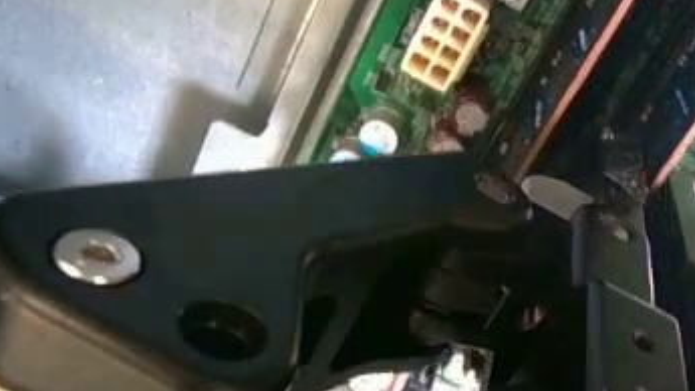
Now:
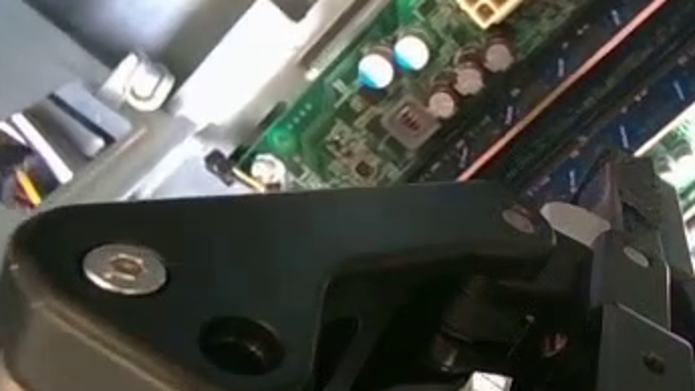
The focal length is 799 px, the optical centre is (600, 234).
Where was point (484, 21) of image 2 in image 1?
[442, 83]
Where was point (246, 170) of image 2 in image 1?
hidden
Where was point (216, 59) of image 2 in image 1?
hidden
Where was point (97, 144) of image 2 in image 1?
hidden
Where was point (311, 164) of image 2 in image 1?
hidden
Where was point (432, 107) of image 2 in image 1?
hidden
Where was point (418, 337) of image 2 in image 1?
on the gripper
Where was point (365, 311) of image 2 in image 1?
on the gripper
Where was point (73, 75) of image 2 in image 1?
hidden
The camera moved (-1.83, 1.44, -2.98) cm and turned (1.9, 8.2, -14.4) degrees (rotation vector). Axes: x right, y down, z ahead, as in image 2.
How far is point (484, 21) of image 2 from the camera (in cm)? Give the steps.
Same point in image 1: (442, 83)
Lens distortion: small
With the camera's turn undone = (442, 83) rotated by (-1.9, -8.2, 14.4) degrees = (363, 55)
Disparity in x = 363 - 484 = -121 px
Pixels from centre = 363 - 600 = -237 px
Depth = (focal length × move right - pixels from centre × move ahead) / disparity = (799 × (-1.83) - (-237) × (-2.98)) / (-121) = (-1462.17 - 706.26) / (-121) = -2168.43 / (-121) = 17.9 cm
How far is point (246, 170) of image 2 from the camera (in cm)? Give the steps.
Same point in image 1: hidden, so can't triangulate
Depth ≈ 20.5 cm
